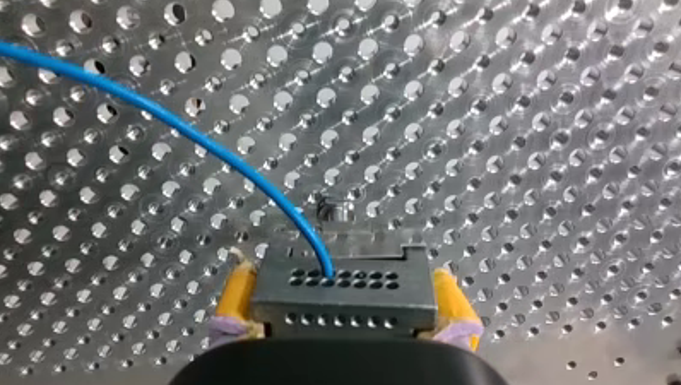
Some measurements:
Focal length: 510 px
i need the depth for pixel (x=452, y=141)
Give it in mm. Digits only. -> 243
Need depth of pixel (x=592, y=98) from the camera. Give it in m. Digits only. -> 0.237
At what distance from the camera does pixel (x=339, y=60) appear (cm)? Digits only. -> 22.5
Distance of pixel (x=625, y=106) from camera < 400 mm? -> yes
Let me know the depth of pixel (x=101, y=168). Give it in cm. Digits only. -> 24.3
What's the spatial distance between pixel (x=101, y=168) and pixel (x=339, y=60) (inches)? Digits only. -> 4.8
